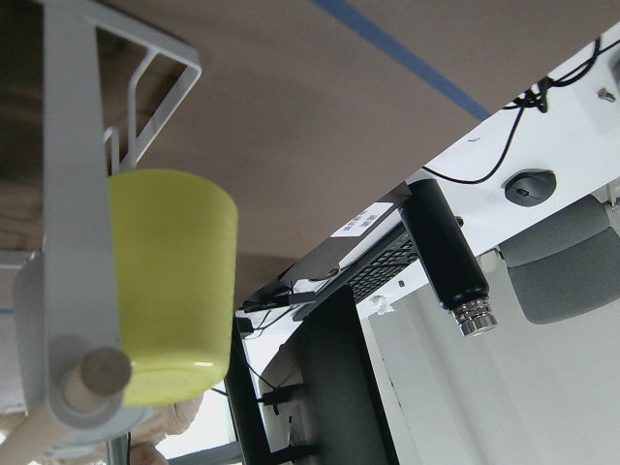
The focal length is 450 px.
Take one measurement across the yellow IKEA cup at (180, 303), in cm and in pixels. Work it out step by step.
True size: about 9.8 cm
Endpoints: (171, 171), (187, 399)
Apparent size = sqrt((187 - 171)^2 + (399 - 171)^2) = 229 px
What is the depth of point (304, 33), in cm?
24.7
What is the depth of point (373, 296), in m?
1.14
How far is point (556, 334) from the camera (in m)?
2.12
